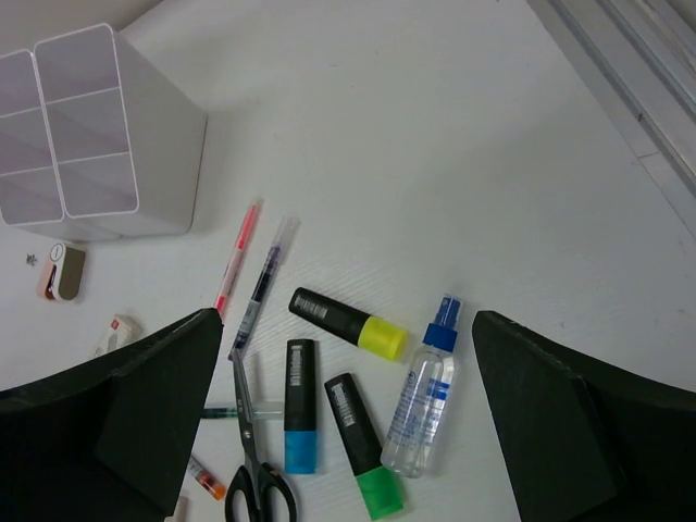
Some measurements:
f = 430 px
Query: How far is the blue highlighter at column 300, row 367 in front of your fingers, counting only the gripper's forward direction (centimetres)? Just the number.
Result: 8.2
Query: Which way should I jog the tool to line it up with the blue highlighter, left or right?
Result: left
